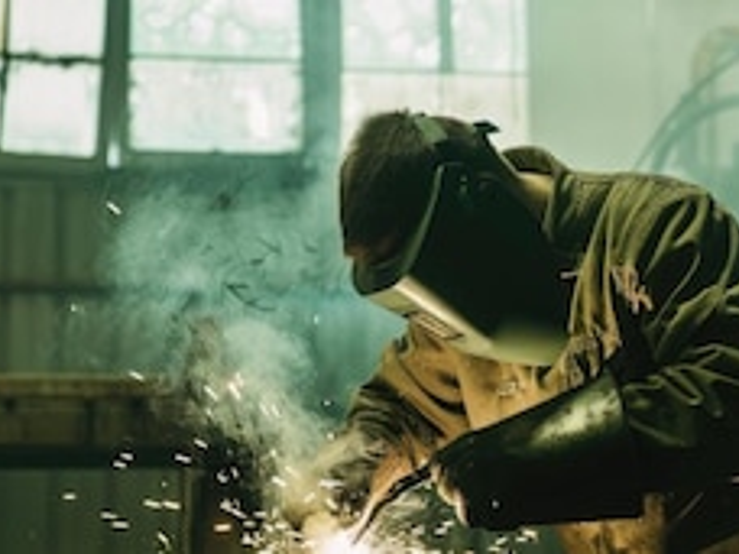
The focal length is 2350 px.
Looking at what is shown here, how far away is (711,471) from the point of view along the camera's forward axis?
3.52 m

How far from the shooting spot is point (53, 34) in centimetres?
1130

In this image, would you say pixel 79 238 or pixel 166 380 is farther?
pixel 79 238

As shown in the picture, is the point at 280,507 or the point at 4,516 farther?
the point at 4,516

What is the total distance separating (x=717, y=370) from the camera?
349 centimetres

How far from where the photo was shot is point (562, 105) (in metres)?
10.8

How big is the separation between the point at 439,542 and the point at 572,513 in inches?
221

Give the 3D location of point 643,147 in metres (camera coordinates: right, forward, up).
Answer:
(1.27, 10.82, 0.60)

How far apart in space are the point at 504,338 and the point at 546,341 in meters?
0.07

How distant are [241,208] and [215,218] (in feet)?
0.67

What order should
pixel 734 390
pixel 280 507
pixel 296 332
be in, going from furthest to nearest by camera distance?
pixel 296 332
pixel 280 507
pixel 734 390

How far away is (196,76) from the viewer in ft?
36.8

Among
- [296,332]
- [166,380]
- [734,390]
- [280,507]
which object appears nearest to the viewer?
[734,390]

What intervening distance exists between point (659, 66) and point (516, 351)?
7.18 m

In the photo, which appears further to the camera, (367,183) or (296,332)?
(296,332)

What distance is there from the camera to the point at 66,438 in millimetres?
7211

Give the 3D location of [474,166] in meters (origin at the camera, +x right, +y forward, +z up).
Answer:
(0.17, 3.90, 0.18)

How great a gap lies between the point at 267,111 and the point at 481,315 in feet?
23.8

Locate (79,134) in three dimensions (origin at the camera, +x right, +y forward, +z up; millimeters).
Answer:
(-1370, 11267, 676)

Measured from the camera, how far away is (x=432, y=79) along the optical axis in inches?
439

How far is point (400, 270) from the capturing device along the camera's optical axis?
3861mm

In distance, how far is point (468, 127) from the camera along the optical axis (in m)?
3.99

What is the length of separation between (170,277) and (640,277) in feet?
22.0
